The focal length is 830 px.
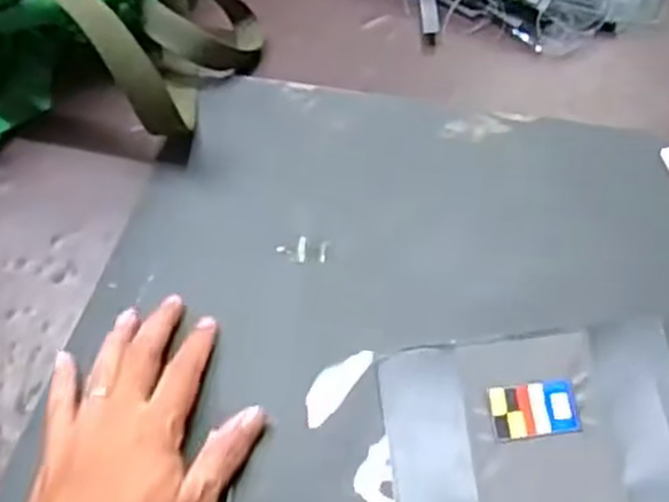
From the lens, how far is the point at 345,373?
19.73 inches

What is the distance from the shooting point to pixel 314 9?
70.4cm

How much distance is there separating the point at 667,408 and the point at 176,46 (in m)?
0.432

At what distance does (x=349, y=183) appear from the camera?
1.917 ft

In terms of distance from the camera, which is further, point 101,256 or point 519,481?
point 101,256

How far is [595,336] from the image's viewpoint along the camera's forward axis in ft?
1.611

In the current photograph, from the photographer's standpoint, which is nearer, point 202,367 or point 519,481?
point 519,481

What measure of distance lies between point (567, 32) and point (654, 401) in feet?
1.035

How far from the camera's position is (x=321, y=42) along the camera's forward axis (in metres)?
0.681

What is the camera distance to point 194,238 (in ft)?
1.895

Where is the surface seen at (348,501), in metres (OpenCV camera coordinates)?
(0.009, 0.139, 0.462)

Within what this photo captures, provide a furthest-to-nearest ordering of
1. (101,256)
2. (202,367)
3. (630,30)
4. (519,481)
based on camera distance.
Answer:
(630,30)
(101,256)
(202,367)
(519,481)

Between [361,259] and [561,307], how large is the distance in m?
0.134

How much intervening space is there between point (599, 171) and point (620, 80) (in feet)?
0.350

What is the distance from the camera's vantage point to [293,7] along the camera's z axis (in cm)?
70.5

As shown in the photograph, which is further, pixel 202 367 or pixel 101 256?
pixel 101 256

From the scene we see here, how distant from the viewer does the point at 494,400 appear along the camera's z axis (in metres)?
0.480

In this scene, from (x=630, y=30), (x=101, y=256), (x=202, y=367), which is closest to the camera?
(x=202, y=367)

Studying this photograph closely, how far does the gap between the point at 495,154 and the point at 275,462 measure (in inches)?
10.36

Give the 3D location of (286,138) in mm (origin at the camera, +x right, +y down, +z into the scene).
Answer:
(-33, -82, 612)

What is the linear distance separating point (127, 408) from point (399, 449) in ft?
0.500

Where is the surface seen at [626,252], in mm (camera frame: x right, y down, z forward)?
(191, 1, 527)

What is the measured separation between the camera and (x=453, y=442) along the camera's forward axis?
0.472 metres
